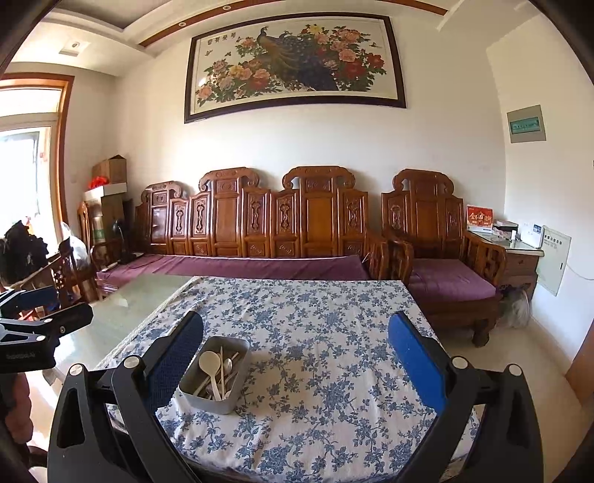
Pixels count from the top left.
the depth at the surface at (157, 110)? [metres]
Roughly 1.60 m from the viewpoint.
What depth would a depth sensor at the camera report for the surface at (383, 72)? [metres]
About 1.28 m from the camera.
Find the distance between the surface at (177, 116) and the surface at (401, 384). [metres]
approx 2.35 m
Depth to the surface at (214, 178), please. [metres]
Somewhere near 1.70 m.
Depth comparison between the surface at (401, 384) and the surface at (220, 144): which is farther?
Farther: the surface at (220, 144)
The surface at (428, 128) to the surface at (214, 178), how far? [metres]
roughly 1.76 m
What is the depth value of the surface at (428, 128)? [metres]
I'd say 1.38 m.
